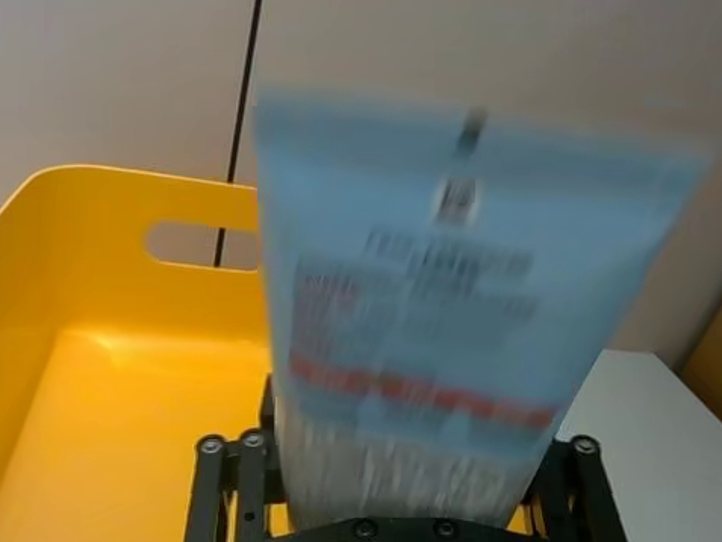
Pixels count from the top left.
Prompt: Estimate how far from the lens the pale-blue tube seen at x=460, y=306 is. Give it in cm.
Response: Roughly 10.1 centimeters from the viewpoint.

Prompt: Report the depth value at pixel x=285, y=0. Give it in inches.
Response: The camera is 14.1 inches from pixel x=285, y=0.

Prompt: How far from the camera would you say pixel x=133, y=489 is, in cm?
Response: 30.5 centimeters from the camera.

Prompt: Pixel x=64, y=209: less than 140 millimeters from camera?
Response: no

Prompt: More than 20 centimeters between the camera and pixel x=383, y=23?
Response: yes

